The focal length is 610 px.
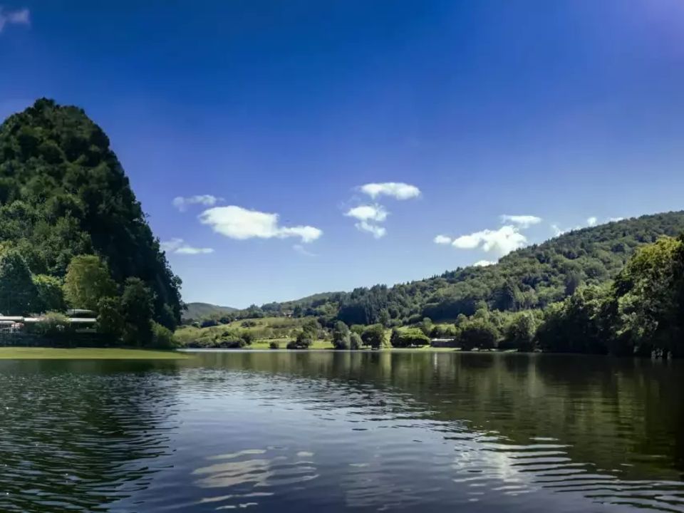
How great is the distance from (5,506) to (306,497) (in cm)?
951

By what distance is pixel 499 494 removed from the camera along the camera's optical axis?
70.4 feet

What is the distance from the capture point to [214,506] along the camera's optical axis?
19.3 meters

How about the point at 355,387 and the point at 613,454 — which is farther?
the point at 355,387

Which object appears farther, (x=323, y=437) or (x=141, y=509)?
(x=323, y=437)

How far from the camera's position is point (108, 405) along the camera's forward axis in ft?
152

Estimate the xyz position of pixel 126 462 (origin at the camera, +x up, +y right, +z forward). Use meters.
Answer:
(-8.83, -9.22, 25.98)

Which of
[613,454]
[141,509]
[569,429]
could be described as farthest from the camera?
[569,429]

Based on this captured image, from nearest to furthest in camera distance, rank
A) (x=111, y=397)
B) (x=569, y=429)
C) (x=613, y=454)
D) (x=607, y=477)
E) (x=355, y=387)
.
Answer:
(x=607, y=477)
(x=613, y=454)
(x=569, y=429)
(x=111, y=397)
(x=355, y=387)

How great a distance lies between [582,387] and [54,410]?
5232cm

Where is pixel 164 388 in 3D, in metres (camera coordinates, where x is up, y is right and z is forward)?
(-13.57, -18.25, 62.34)

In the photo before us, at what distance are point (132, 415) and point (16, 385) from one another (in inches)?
990

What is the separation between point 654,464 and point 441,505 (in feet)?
40.0

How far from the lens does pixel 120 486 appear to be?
21.8 metres

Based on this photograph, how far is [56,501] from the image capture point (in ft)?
64.7

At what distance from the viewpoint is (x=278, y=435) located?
112 feet

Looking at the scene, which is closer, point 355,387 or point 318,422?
point 318,422

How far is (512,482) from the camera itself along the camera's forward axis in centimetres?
2330

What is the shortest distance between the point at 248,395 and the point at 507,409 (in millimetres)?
24589

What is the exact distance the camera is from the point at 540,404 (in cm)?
5044

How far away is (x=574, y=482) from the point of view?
23266 mm

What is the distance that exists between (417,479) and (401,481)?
76 cm

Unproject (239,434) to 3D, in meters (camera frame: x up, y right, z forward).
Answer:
(-10.09, -5.78, 34.34)
